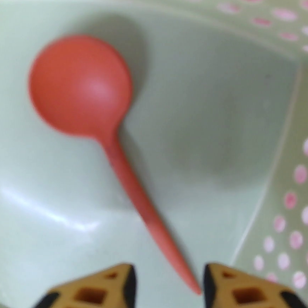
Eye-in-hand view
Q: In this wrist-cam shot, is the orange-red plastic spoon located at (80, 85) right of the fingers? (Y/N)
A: N
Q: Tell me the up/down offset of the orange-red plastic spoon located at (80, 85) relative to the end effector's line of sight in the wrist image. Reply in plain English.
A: Relative to where the jaws point in the wrist view, the orange-red plastic spoon located at (80, 85) is 72 mm up.
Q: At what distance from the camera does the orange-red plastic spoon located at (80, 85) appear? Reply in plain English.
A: The estimated depth of the orange-red plastic spoon located at (80, 85) from the camera is 83 mm.
